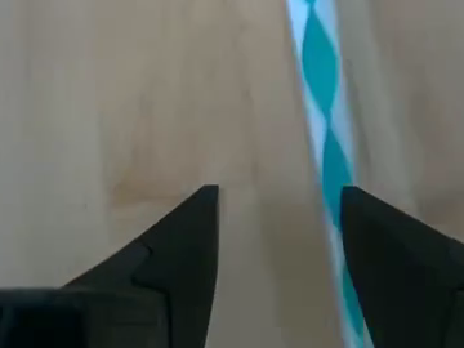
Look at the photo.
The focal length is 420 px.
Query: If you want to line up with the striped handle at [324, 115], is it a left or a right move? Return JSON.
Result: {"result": "right"}
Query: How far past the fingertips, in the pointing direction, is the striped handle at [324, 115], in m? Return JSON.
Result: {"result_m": 0.022}
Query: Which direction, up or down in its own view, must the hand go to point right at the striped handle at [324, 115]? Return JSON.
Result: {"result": "up"}
